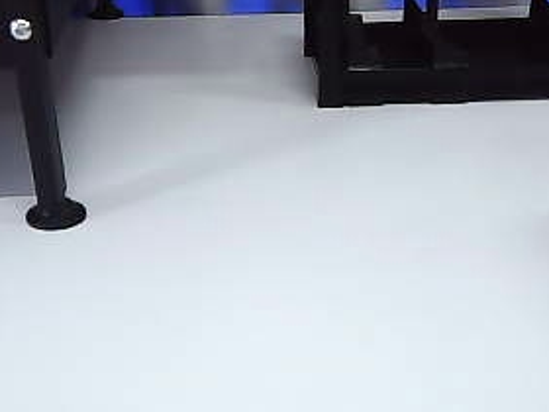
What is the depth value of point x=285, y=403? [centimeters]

Roughly 30.6 centimeters from the viewpoint.

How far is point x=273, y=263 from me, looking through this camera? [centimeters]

Point x=273, y=263 sits about 39.2 centimeters away.

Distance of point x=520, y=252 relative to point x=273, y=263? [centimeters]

I get 11.1 centimeters.

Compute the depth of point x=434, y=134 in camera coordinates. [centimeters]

Its depth is about 52.1 centimeters.

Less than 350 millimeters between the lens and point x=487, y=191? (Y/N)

N

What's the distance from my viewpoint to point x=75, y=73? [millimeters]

Roughly 624 millimeters.

